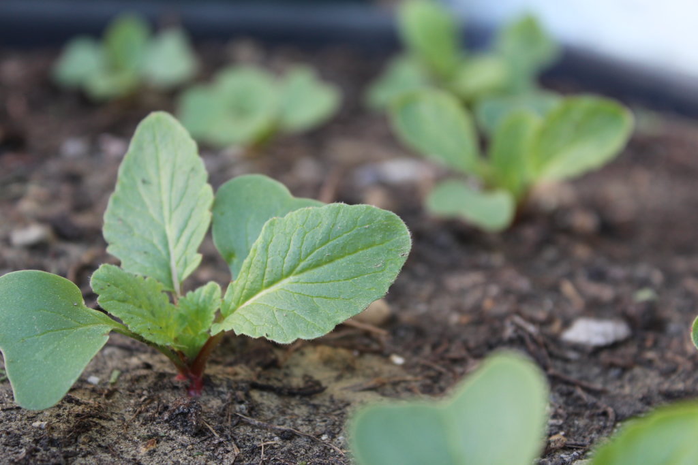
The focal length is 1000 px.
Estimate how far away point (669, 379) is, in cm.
24.3
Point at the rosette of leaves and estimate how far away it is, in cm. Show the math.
Position in the image: (508, 150)
Edge pixels: (407, 146), (630, 135)
Apparent size = √((630 − 407)² + (146 − 135)²) = 223 px
Real size ≈ 6.8 cm
Depth = focal length × real size ÷ apparent size = 1000 × 6.8 ÷ 223 = 30.5 cm
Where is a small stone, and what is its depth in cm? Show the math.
Position in the image: (596, 331)
Edge pixels: (562, 335), (630, 330)
Apparent size = √((630 − 562)² + (335 − 330)²) = 68 px
Real size ≈ 1.8 cm
Depth = focal length × real size ÷ apparent size = 1000 × 1.8 ÷ 68 = 26.5 cm
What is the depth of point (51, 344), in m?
0.205
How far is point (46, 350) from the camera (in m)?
0.204
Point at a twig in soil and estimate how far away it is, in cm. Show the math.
Position in the image: (286, 430)
Edge pixels: (233, 413), (343, 451)
Apparent size = √((343 − 233)² + (451 − 413)²) = 116 px
Real size ≈ 2.5 cm
Depth = focal length × real size ÷ apparent size = 1000 × 2.5 ÷ 116 = 21.6 cm
